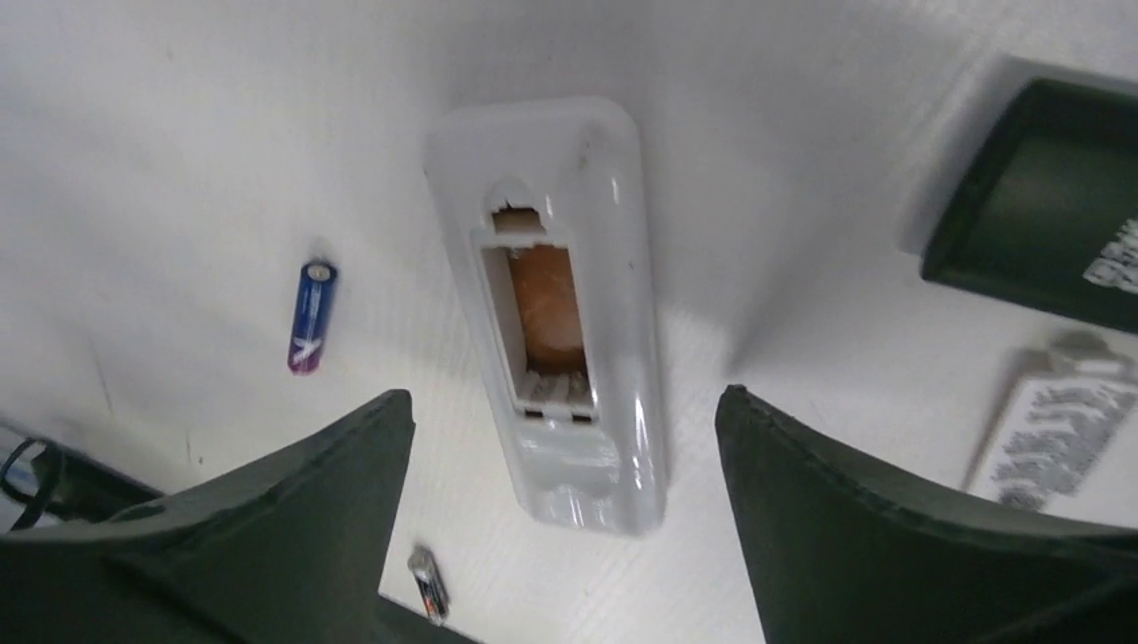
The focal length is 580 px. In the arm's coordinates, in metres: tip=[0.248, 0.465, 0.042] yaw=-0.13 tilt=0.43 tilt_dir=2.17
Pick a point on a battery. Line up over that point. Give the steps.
Battery: at (318, 271)
Going straight down, the gripper lands at: (564, 396)
Gap right in the image ≈ -0.081 m
Gap up in the image ≈ 0.018 m
Image right, in the arm's axes = (cos(yaw), sin(yaw)) = (cos(-0.13), sin(-0.13)) = (0.992, -0.130)
Image up, in the arm's axes = (-sin(yaw), cos(yaw)) = (0.130, 0.992)
Move = gap right × image right + gap up × image up = -0.081 × (0.992, -0.130) + 0.018 × (0.130, 0.992) = (-0.078, 0.028) m
New position = tip + move = (0.248, 0.465) + (-0.078, 0.028) = (0.170, 0.493) m
Distance to move = √((-0.078)² + 0.028²) = 0.083 m
Lined up to begin with (within 0.02 m)? 0.083 ≥ 0.02, so no
